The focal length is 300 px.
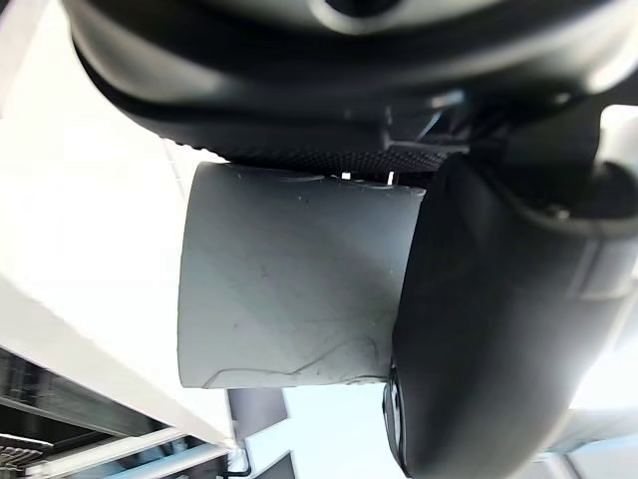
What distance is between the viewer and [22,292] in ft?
0.536

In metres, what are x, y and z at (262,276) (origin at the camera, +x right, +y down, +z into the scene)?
(-0.018, 0.006, 0.075)

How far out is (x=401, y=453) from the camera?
7.1 cm

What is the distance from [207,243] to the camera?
75 mm

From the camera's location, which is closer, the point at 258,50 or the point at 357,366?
the point at 258,50

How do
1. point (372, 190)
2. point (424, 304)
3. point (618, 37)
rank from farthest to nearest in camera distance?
point (372, 190)
point (424, 304)
point (618, 37)

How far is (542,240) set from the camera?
4.1cm

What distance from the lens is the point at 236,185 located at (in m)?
0.077

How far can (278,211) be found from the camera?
3.05 inches

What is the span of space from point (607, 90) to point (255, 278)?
0.073m

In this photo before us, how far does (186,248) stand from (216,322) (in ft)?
0.066

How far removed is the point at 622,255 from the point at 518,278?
0.040 ft

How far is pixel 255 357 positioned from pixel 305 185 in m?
0.046

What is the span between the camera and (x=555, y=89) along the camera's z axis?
0.042 m

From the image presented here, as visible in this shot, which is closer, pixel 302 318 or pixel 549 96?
pixel 549 96

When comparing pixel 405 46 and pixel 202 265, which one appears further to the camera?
pixel 202 265

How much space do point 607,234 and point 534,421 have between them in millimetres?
34

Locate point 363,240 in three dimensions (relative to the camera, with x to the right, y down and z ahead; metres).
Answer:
(0.008, -0.004, 0.079)

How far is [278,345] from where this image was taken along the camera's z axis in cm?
7.5

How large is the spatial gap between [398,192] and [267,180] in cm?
3.6

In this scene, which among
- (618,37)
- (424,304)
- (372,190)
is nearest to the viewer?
(618,37)

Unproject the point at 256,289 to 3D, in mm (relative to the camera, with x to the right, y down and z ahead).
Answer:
(-19, 9, 75)

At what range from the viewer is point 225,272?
7.5cm
